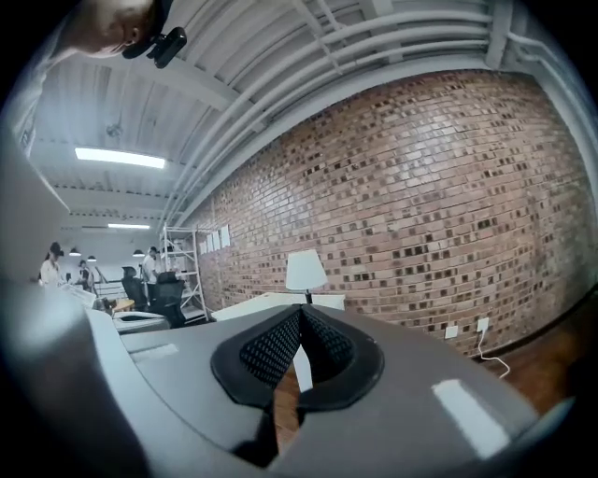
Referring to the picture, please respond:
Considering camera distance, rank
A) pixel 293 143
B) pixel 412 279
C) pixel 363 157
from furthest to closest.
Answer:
pixel 293 143, pixel 363 157, pixel 412 279

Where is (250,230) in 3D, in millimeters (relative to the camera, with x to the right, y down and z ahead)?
(-560, -62, 1538)

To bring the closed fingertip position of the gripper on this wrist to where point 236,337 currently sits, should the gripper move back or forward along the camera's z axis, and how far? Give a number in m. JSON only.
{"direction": "back", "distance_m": 0.048}

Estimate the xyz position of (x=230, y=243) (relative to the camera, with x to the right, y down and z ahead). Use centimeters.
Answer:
(-94.0, 10.2, 177.1)

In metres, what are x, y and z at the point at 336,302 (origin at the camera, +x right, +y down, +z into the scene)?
(0.236, 0.437, 0.846)

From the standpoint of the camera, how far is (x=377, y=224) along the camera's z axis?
0.869 m

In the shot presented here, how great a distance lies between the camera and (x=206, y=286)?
7.406 feet

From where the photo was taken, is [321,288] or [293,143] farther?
[293,143]

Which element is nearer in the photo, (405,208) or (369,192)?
(405,208)

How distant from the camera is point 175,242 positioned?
2.448 meters

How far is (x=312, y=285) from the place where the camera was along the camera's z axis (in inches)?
24.18

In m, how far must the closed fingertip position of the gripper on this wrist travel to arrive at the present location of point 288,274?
0.598

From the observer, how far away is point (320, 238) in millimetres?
1091

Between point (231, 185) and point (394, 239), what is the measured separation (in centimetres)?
201.3

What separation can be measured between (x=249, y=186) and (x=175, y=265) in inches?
93.78

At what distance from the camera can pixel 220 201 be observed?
196.0cm

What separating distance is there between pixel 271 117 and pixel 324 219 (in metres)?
1.676

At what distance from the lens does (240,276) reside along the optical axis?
1.645 metres

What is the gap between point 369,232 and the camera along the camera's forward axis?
89.5 centimetres

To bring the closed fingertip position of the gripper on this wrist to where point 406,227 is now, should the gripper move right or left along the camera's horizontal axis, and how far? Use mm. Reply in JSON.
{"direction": "right", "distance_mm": 680}

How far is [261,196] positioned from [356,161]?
99.8 cm

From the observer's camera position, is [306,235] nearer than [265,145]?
Yes

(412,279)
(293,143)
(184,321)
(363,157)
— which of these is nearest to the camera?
(412,279)

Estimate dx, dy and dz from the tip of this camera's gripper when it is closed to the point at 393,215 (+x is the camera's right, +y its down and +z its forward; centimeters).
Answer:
(61.1, -18.5, 70.3)

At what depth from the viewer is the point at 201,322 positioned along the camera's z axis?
216.5 cm

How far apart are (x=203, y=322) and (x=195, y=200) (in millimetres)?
2553

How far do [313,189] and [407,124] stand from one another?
896 mm
